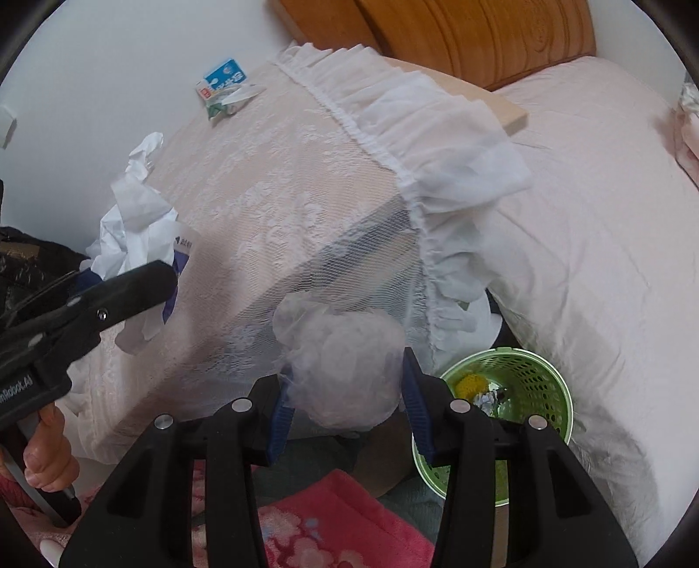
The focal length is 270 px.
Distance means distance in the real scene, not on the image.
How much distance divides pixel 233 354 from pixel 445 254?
0.196 m

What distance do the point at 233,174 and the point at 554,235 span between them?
1.727 ft

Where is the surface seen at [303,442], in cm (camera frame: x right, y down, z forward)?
(-10.0, 33.7, 51.8)

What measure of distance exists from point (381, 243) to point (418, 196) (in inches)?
1.67

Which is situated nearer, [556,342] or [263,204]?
[263,204]

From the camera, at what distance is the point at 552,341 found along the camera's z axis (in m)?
0.367

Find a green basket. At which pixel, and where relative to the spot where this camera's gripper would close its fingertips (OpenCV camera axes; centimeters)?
[546,393], offset (34.0, 14.6, 21.9)

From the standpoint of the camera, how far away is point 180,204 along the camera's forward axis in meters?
0.289

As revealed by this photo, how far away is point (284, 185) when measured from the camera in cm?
21.0

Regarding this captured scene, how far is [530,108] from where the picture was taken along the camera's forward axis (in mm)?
489

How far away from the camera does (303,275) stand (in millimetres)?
180

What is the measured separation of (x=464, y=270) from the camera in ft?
0.771

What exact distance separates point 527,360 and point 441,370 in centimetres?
14.3

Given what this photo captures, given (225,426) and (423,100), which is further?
(423,100)

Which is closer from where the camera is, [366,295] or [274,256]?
[274,256]

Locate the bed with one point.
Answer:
(589,219)

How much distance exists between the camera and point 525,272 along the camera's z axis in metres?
0.409

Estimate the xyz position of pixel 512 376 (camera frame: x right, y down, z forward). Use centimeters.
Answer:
(34.6, 18.6, 47.3)

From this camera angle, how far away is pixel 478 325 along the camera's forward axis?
1.564ft
